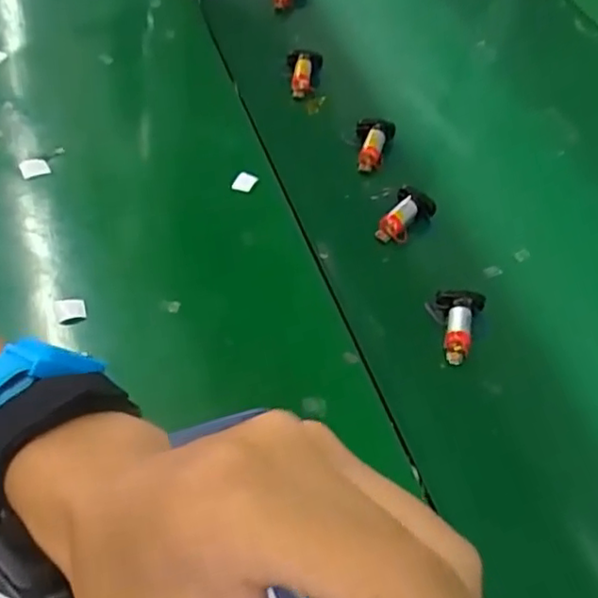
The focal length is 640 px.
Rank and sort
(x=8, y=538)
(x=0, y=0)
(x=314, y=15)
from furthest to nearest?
(x=314, y=15)
(x=0, y=0)
(x=8, y=538)

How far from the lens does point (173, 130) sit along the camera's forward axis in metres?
0.550

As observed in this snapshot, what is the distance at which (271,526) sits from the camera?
0.415 feet

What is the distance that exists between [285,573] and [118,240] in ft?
1.239

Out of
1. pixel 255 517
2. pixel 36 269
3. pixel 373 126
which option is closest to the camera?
pixel 255 517

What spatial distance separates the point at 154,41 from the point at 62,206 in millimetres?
225

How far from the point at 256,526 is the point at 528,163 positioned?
53.0cm

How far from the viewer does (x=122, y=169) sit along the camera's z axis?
511 millimetres

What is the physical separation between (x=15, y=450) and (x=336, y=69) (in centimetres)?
51.2

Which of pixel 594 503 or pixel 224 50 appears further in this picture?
pixel 224 50

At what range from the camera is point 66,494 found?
0.632 feet

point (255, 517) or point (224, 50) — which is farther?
point (224, 50)

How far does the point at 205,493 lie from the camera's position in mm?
131

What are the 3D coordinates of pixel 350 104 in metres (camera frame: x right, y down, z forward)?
(0.047, -0.178, 0.584)

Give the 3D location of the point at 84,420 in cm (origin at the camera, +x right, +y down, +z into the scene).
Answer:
(-7.6, 4.3, 22.6)

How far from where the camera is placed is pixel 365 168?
53.4cm

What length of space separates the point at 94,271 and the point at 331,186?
0.198 meters

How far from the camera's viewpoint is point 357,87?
60.8cm

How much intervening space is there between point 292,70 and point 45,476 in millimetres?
486

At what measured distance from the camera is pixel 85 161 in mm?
502

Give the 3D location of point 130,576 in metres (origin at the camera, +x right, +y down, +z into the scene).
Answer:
(-0.042, 0.069, 0.160)

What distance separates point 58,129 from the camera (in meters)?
0.515
